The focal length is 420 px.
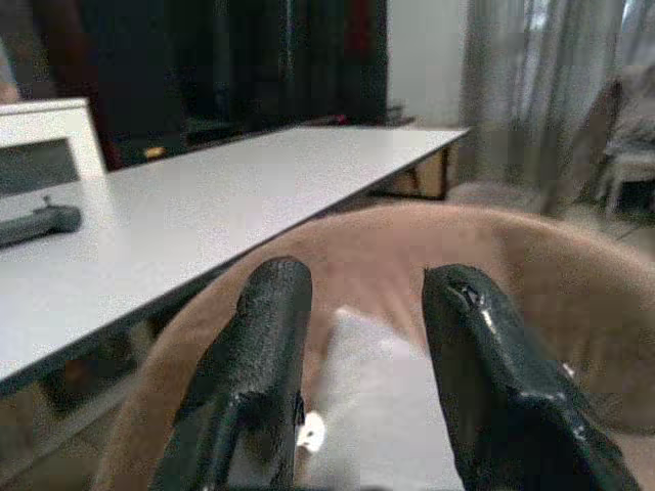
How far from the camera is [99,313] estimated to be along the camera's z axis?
0.445 m

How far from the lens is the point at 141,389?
366mm

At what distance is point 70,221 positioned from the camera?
26.30 inches

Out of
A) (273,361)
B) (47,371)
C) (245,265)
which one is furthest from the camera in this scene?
(245,265)

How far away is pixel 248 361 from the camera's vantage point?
63 millimetres

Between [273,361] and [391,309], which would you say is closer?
[273,361]

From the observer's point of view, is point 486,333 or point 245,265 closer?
point 486,333

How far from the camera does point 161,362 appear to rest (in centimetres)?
38.4

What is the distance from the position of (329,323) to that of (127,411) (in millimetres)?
218

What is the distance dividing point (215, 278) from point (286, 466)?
1.584 feet

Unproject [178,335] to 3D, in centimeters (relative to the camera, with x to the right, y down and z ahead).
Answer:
(-14.6, 8.6, 41.0)

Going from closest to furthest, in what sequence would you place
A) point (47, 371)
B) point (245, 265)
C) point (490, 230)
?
1. point (47, 371)
2. point (245, 265)
3. point (490, 230)

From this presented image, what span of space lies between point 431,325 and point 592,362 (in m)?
0.699

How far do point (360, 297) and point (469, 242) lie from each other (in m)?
0.243

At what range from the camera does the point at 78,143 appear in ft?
3.444

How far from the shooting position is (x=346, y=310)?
19.79 inches

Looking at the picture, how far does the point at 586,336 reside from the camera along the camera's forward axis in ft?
2.119

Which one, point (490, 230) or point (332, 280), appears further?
point (490, 230)

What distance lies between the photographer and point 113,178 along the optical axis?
1.063m

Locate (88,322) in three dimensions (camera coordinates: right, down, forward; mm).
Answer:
(-245, 78, 429)

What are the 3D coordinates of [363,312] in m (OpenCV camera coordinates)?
(0.044, 0.081, 0.517)

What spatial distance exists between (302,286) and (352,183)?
2.696 ft

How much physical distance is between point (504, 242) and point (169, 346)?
20.81 inches
